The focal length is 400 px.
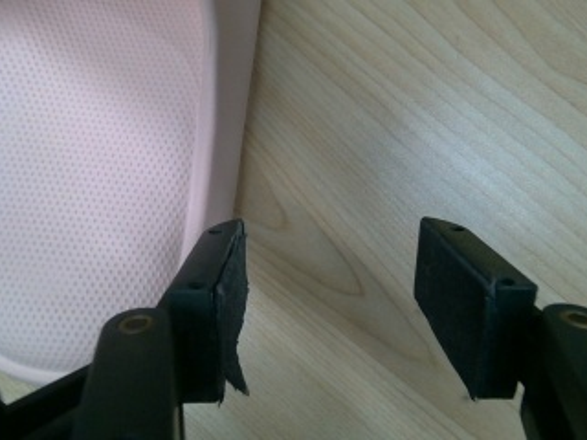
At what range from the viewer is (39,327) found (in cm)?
12.1

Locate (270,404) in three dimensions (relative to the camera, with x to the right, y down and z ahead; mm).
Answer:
(-9, 71, 153)

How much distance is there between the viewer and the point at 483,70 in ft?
0.524

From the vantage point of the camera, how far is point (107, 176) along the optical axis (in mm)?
123

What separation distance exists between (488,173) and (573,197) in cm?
3.7

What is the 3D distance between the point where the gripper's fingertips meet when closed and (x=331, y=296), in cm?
4.9

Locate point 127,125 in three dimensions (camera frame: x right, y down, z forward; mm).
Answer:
(-52, -30, 125)

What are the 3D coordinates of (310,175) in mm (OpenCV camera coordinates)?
(7, -17, 156)

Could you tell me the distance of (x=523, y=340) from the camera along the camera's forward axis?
0.071m

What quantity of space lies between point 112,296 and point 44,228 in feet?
0.096

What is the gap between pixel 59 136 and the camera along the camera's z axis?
0.123m

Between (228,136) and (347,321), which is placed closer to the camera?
(228,136)

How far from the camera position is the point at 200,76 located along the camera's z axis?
0.127 m

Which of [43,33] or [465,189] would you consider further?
[465,189]

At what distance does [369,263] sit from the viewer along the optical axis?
15.6 centimetres

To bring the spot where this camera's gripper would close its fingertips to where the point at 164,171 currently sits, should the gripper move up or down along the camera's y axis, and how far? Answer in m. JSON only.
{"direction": "up", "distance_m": 0.022}

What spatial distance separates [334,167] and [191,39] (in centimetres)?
6.8

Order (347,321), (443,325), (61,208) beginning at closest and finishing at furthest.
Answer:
(443,325) < (61,208) < (347,321)

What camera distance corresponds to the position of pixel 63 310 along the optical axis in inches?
4.76

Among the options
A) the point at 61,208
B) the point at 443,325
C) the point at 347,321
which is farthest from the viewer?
the point at 347,321

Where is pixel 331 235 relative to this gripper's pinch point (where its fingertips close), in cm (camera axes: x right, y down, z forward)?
(0.4, 0.0, 4.3)

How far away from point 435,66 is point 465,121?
0.025 metres

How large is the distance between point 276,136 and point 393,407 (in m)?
0.115

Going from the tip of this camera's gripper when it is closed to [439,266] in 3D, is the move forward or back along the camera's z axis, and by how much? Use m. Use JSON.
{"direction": "back", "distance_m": 0.024}

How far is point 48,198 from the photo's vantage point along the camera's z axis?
0.122 m

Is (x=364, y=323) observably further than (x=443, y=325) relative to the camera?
Yes

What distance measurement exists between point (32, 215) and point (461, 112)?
157 millimetres
